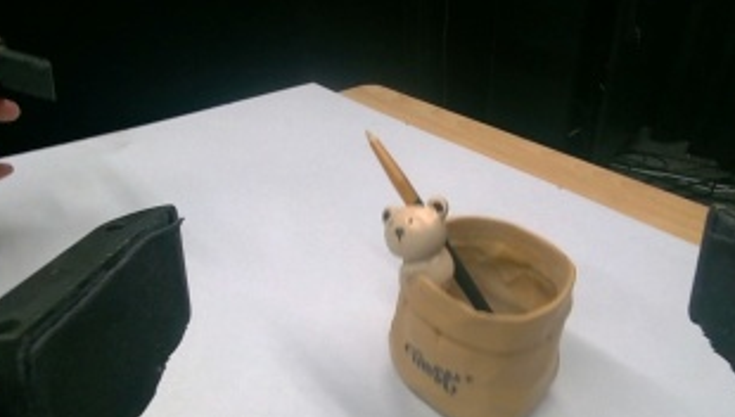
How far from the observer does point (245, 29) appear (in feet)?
4.002

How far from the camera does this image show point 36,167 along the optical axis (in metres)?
0.512

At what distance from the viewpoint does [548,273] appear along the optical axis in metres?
0.246

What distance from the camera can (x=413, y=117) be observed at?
2.102 ft

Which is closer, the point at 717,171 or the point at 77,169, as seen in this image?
the point at 77,169

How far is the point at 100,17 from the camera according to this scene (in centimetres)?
99.4

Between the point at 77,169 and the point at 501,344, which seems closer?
the point at 501,344

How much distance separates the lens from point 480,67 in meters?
1.550

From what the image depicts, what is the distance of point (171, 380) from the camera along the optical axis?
0.284 m

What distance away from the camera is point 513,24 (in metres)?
1.506

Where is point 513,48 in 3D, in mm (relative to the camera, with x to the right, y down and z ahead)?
(449, -491, 1543)

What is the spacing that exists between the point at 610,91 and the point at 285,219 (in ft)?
4.651

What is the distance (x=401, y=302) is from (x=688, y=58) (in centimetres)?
203.1

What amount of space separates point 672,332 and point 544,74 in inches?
53.92

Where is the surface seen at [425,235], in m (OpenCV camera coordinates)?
(0.025, 0.012, 0.221)

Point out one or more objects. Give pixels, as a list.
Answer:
- pencil (397, 171)

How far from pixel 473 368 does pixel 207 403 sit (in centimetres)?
14.0

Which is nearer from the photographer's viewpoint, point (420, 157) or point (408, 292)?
point (408, 292)
